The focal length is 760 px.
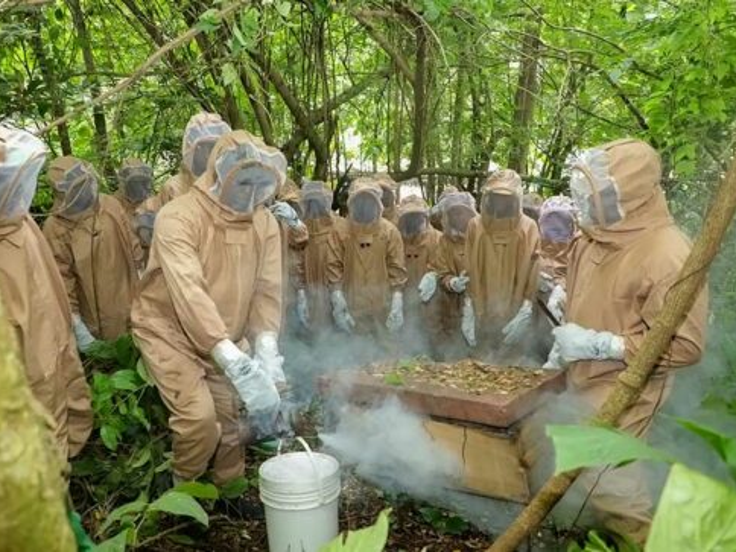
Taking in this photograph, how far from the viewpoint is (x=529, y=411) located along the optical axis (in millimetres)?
4079

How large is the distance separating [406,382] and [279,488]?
119cm

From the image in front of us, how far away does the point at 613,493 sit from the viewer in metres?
3.72

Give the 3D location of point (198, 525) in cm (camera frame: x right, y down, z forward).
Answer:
(-94, 138, 420)

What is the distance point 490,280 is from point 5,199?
500 centimetres

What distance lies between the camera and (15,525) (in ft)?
3.05

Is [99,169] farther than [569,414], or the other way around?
[99,169]

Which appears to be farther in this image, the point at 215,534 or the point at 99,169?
the point at 99,169

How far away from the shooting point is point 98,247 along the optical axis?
6436 mm

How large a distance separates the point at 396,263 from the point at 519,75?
382 centimetres

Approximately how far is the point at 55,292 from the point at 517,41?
5.91m

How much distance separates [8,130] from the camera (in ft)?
11.2

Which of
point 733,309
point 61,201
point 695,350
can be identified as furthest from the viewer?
point 61,201

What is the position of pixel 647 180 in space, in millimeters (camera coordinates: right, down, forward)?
(1430, -492, 3980)

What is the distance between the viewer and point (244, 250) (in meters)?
4.58

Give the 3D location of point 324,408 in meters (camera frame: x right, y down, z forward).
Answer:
(-0.27, 0.83, 4.75)

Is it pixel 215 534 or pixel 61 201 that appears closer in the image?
pixel 215 534

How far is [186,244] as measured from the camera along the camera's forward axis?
4.29m

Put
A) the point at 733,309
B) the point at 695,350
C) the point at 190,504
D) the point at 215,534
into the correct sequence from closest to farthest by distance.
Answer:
the point at 190,504 → the point at 695,350 → the point at 215,534 → the point at 733,309

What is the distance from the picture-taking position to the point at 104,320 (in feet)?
21.5

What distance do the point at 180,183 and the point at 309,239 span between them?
2.08m

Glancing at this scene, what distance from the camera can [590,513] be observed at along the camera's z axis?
12.7ft

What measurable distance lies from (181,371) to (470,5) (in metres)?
3.84
